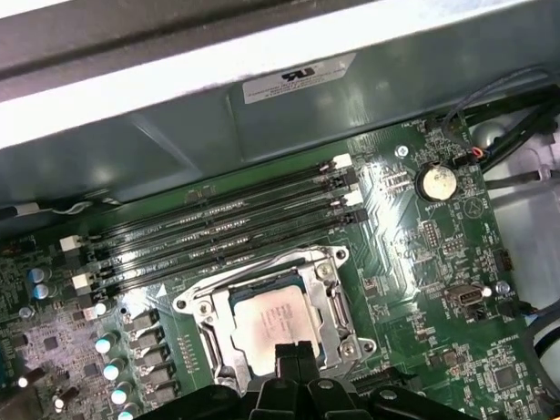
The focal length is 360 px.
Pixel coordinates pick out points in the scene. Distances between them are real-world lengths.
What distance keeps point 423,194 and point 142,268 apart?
0.17 meters

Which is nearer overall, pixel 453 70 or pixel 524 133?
pixel 453 70

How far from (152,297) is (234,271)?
4.8 cm

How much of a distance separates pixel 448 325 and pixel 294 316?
9.3 cm

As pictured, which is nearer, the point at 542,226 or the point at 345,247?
the point at 345,247

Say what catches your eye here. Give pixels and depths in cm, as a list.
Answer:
- cpu cover (335, 300): 20.0 cm

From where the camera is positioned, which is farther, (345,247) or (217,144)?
(345,247)

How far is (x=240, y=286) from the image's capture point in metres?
0.20

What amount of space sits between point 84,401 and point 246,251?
122mm

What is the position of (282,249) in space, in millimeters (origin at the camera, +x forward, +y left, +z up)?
(205, -1, -22)

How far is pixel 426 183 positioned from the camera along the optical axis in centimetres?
20.8

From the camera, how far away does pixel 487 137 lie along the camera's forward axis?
0.23 m

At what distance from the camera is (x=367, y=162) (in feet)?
0.69

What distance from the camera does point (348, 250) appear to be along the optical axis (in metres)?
0.21

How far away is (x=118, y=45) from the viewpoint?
0.06 metres

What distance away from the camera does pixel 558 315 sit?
181 mm

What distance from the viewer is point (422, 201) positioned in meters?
0.21

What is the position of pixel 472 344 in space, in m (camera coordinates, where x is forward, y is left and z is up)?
(0.212, -0.114, -0.080)
